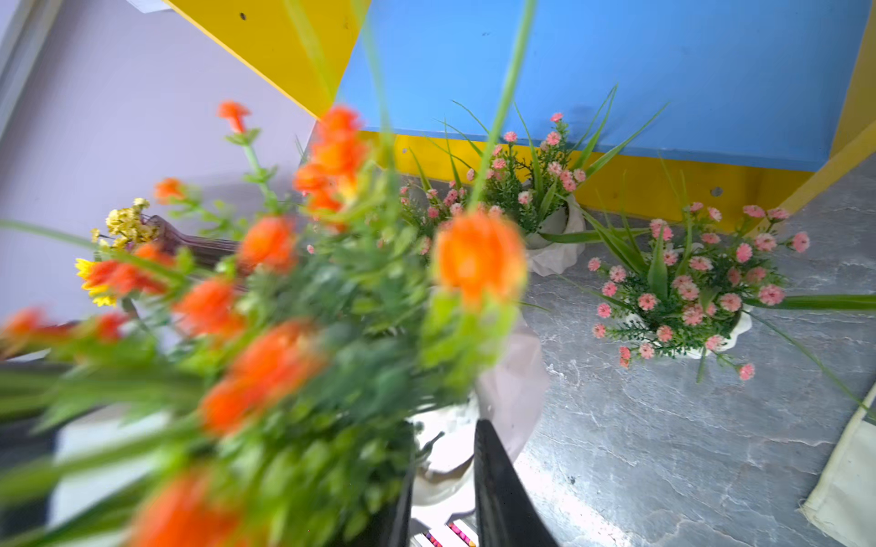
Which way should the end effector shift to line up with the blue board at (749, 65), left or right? right
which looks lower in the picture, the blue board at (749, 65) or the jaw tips the jaw tips
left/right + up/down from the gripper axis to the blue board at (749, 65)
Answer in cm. 20.1 cm to the right and 10.8 cm up
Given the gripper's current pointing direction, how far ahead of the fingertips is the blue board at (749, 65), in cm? 17.4 cm
